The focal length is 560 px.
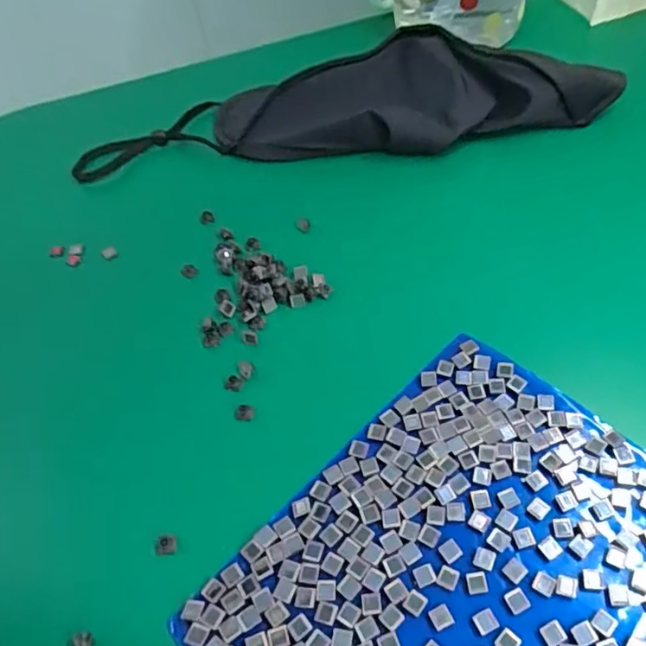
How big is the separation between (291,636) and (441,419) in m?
0.088

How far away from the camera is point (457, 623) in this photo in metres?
0.160

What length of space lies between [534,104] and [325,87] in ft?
0.358

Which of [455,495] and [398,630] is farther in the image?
[455,495]

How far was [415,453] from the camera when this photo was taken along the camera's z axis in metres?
0.195

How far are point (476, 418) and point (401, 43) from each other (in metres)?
0.214

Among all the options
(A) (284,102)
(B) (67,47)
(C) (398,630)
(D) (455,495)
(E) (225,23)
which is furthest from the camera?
(B) (67,47)

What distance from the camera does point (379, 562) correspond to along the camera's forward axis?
0.572ft

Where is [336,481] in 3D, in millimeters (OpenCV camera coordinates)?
(6, 56, 193)

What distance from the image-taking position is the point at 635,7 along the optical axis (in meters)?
0.368

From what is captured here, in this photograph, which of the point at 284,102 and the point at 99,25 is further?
the point at 99,25

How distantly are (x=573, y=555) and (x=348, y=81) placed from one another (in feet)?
0.842

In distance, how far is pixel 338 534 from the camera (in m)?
0.182

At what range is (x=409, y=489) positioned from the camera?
18.8cm

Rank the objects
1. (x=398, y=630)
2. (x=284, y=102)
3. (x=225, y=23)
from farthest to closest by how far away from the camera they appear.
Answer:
(x=225, y=23) → (x=284, y=102) → (x=398, y=630)

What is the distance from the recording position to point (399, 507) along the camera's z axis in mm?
184

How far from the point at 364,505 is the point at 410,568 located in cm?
2.6

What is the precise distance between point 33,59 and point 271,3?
229 millimetres

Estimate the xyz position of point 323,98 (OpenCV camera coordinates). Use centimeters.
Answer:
(0.3, -11.7, 31.2)

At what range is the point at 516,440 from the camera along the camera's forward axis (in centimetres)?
19.3

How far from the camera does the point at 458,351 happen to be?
0.218m

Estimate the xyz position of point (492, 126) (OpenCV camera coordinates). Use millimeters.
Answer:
(91, -102, 297)

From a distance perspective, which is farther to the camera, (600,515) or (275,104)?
(275,104)
